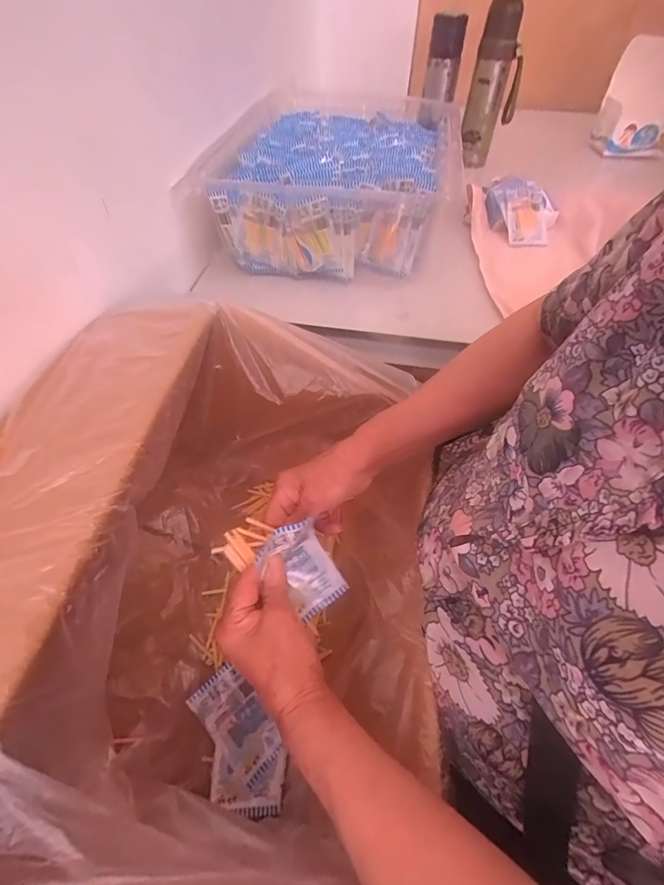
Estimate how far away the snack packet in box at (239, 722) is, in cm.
41.9
